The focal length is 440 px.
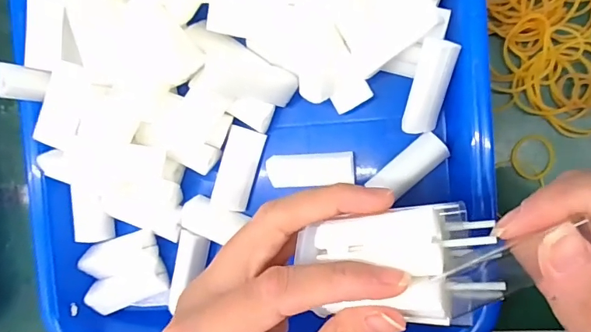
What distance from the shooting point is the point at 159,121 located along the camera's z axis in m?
0.241

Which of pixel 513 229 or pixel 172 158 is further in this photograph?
pixel 172 158

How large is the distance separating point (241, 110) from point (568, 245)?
16.9 centimetres

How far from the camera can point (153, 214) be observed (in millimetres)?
257

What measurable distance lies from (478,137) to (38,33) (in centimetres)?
22.9

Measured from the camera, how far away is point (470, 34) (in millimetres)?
203

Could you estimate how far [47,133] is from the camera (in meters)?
0.253

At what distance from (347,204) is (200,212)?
0.383 feet

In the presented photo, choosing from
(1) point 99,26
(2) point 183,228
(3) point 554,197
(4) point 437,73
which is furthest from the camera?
(2) point 183,228

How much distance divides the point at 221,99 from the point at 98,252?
0.122 metres

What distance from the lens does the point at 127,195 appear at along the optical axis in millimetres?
257

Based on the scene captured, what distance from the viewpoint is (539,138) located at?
0.740 ft

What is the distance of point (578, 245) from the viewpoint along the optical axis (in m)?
0.122

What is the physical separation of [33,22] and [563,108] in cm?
27.7

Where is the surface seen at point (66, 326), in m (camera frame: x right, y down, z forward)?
(-0.126, 0.090, 0.260)

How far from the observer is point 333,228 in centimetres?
16.4

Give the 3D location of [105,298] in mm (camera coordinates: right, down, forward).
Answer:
(-111, 79, 274)

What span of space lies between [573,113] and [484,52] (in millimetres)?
65

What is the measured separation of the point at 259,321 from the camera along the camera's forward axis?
149 mm

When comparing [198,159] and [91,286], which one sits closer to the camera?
[198,159]

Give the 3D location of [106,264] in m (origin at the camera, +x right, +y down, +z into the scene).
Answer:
(-0.112, 0.059, 0.276)

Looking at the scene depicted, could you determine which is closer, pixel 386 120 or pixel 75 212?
pixel 386 120

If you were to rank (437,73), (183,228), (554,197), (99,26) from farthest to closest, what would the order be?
(183,228) > (99,26) > (437,73) > (554,197)
